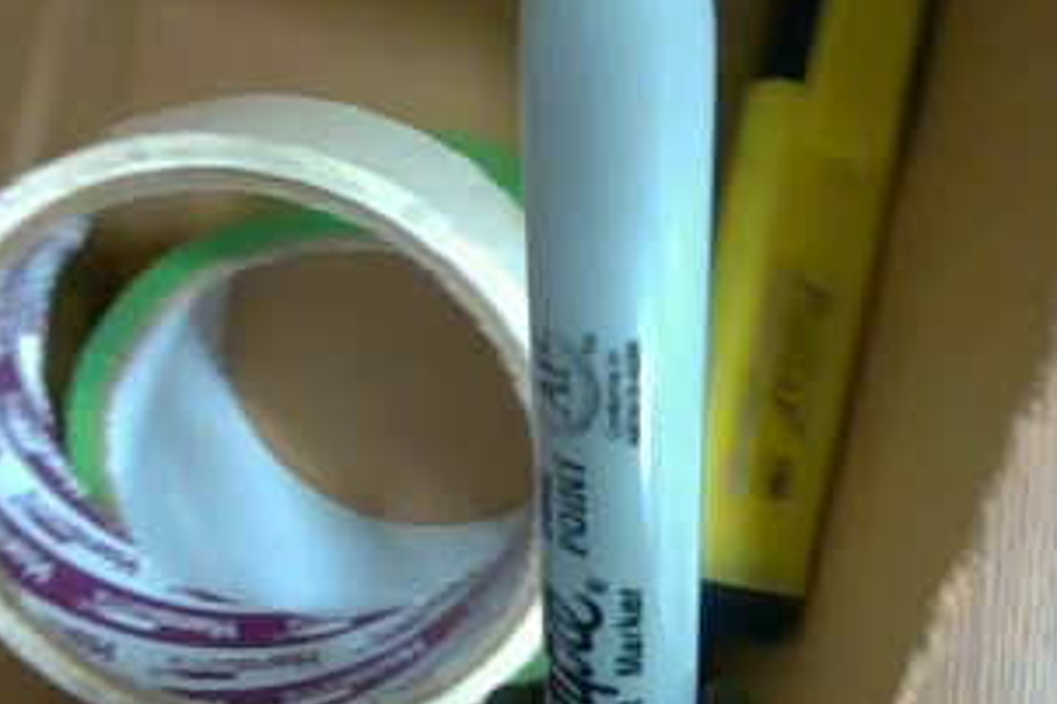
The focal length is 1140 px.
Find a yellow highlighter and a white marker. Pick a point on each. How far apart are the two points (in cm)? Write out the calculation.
Yellow highlighter: at (827, 96), depth ≈ 17.0 cm
White marker: at (617, 1), depth ≈ 6.7 cm
Offset in the image plane ≈ 3.4 cm
Depth offset = 17.0 − 6.7 = 10.3 cm
Distance = √(offset in the image plane² + depth offset²) = √(3.4² + 10.3²) = 10.8 cm
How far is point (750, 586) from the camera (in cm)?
17.2
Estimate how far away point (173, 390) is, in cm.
19.7
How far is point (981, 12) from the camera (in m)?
0.153
